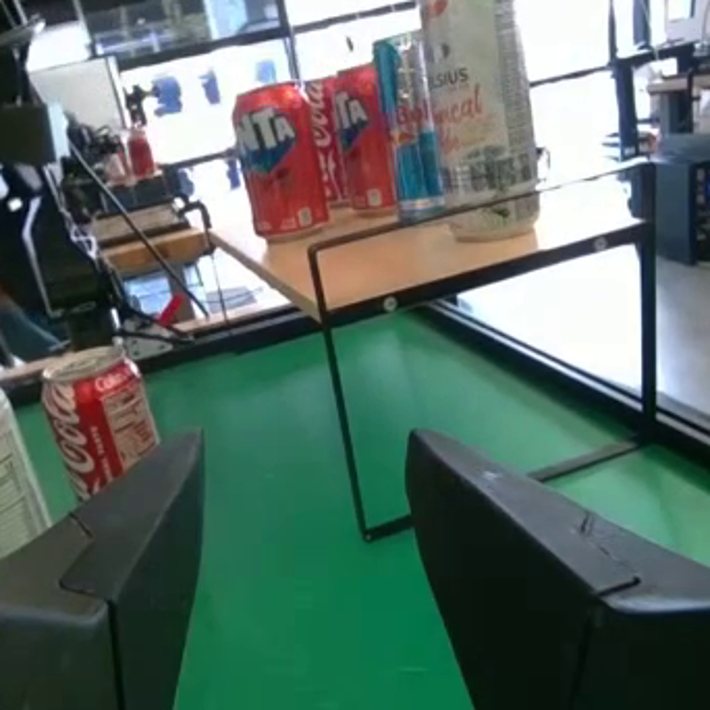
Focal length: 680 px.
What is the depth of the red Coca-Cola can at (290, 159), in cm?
55.3
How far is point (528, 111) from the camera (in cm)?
40.5
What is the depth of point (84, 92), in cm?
287.9
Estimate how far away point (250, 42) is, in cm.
348.1
